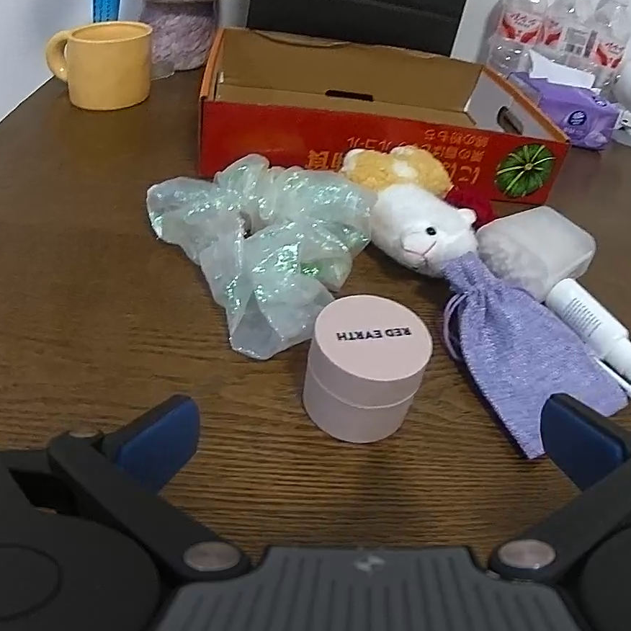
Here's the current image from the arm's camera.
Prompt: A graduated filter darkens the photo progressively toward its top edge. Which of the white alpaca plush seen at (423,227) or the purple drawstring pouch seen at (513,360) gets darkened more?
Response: the white alpaca plush

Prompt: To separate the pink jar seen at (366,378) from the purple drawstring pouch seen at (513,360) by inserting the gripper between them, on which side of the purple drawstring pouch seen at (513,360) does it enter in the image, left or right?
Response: left

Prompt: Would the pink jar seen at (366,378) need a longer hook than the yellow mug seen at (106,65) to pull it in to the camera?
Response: no

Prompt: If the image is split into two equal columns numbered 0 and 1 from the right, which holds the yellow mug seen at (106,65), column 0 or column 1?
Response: column 1

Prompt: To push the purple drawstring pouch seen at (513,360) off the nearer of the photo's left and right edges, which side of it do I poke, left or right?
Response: left

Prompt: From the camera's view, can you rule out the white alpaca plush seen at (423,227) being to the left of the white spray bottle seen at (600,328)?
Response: no

